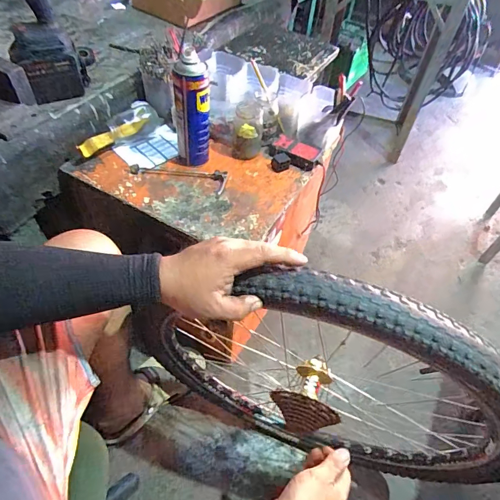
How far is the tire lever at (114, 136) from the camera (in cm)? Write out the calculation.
Opposite edges: (80, 152), (147, 118)
Real size ≈ 16.1 cm
Size in pixels = √((147 − 80)² + (152 − 118)²) = 75 px
Focal length ≈ 380 px
Depth = focal length × real size / size in pixels = 380 × 16.1 / 75 = 81.6 cm
